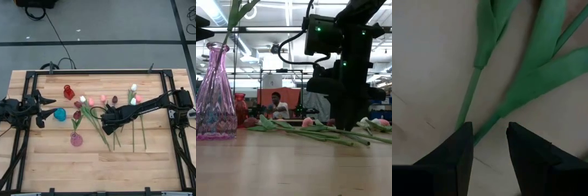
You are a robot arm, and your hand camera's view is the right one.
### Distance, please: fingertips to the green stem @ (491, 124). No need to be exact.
Approx. 3 millimetres.

